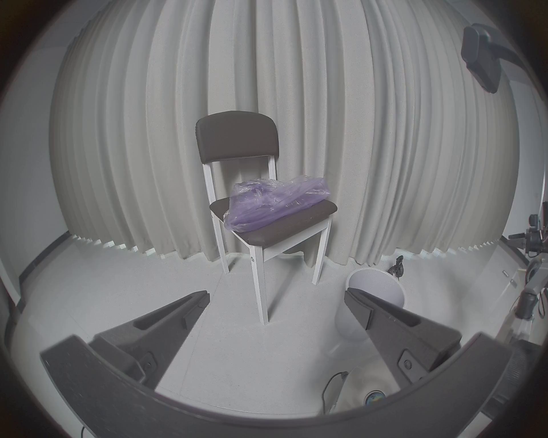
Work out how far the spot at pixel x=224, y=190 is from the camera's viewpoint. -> That's 75.3 cm.
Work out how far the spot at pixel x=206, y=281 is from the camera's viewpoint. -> That's 73.7 cm.
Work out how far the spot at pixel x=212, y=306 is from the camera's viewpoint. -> That's 60.7 cm.
